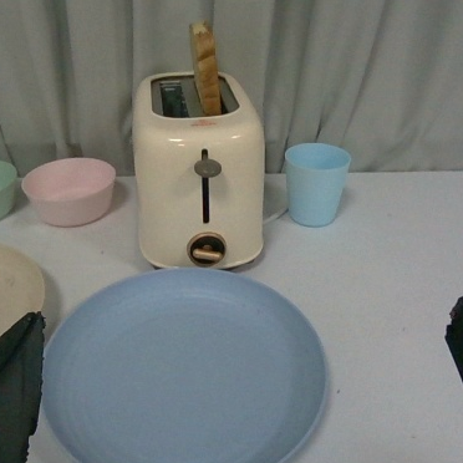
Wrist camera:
Give the along-axis distance from the fingertip plane to the blue plate at <183, 387>. Answer in mm. Return JSON.
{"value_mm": 194}
End effector frame, image vertical: up or down toward the blue plate at <183, 387>? Return JSON.
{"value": "down"}
how far sideways is the blue plate at <183, 387> from the tool tip
Answer in mm. Return JSON. Count right as positive.
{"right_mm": -11}
